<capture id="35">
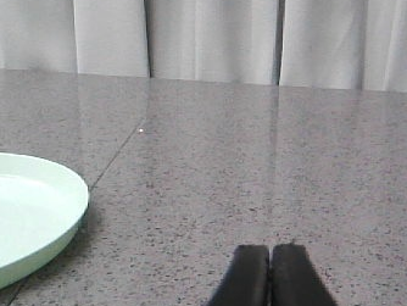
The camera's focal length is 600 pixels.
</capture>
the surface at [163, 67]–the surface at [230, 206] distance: 38.9cm.
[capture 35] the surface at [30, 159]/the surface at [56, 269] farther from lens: The surface at [30, 159].
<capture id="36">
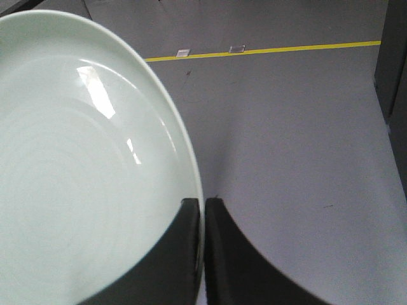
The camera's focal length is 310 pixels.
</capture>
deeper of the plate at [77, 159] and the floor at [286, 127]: The floor.
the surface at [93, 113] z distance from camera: 16.1cm.
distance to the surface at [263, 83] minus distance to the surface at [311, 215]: 73.7cm.
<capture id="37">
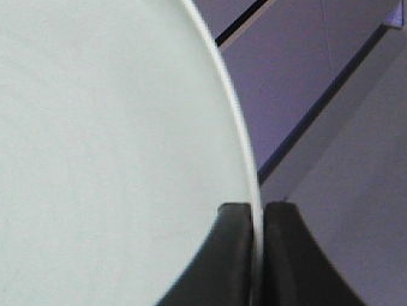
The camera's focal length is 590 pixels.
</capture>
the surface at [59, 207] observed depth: 17.2cm.
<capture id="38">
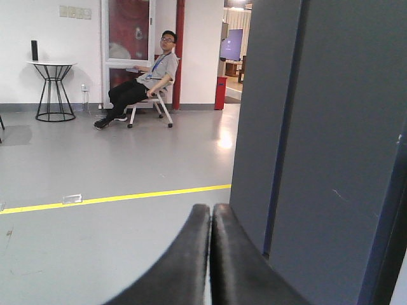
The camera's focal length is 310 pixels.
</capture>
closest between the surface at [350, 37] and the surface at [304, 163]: The surface at [350, 37].
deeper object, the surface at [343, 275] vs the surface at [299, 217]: The surface at [299, 217].
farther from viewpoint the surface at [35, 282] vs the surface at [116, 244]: The surface at [116, 244].
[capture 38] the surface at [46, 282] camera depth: 135.2cm.
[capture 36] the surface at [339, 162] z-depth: 142.5cm.
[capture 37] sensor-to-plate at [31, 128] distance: 17.3cm.
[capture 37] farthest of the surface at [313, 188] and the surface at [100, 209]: The surface at [313, 188].
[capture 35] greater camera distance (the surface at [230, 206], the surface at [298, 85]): The surface at [298, 85].
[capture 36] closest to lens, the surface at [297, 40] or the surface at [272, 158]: The surface at [272, 158].
